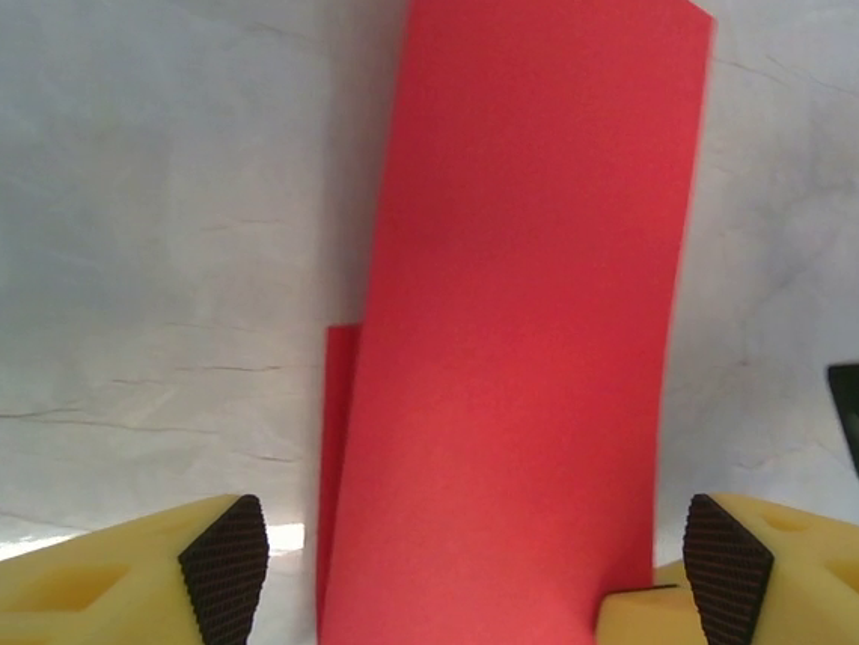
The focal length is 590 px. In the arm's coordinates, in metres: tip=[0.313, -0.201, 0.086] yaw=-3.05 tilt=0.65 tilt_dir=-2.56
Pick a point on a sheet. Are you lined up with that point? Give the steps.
Sheet: at (523, 315)
Where the gripper would land if lowered vertically: (321, 405)
Gap right in the image ≈ 0.054 m
Gap up in the image ≈ 0.019 m
Image right, in the arm's axes = (cos(yaw), sin(yaw)) = (cos(-3.05), sin(-3.05)) = (-0.996, -0.091)
Image up, in the arm's axes = (-sin(yaw), cos(yaw)) = (0.091, -0.996)
Move = gap right × image right + gap up × image up = 0.054 × (-0.996, -0.091) + 0.019 × (0.091, -0.996) = (-0.052, -0.024) m
New position = tip + move = (0.313, -0.201) + (-0.052, -0.024) = (0.261, -0.225) m
Length of the move = √((-0.052)² + (-0.024)²) = 0.057 m
Lined up (within 0.02 m)? 0.057 ≥ 0.02, so no
